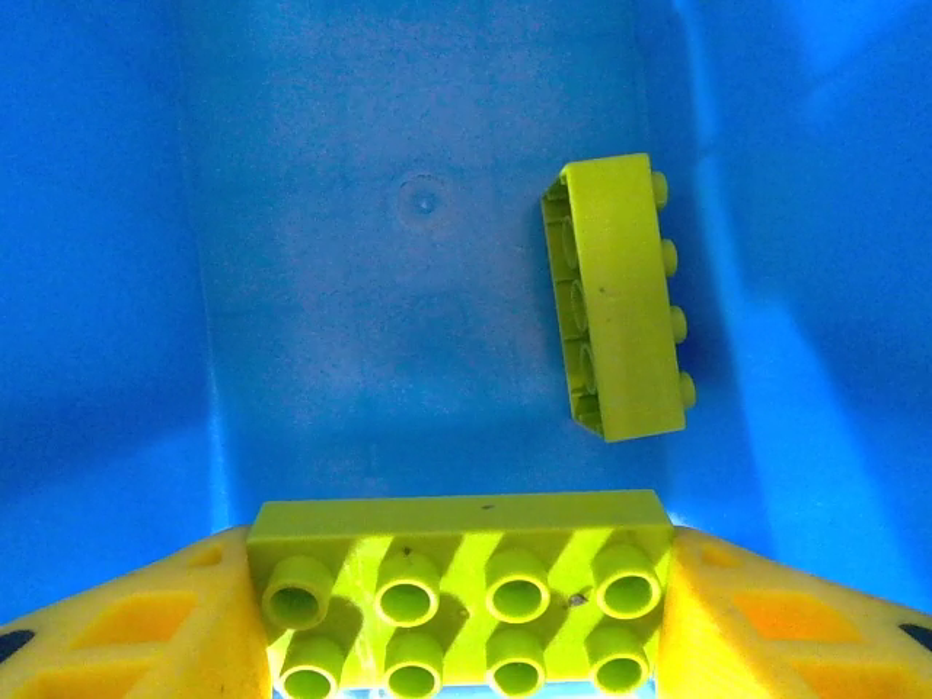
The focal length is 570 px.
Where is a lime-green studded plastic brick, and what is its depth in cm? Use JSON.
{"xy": [516, 593], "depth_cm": 8.4}
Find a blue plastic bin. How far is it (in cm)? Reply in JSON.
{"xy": [277, 284], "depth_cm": 15.7}
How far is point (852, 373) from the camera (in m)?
0.090
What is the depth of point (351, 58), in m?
0.155
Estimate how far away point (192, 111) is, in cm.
15.4
